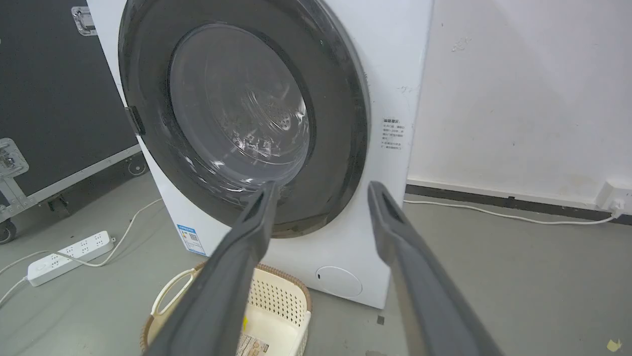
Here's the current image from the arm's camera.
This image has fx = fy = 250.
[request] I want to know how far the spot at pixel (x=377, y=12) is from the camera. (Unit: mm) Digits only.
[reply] 290
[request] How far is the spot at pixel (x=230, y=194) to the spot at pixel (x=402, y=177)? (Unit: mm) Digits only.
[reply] 345
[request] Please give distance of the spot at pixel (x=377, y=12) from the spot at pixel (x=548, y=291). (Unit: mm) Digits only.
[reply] 801
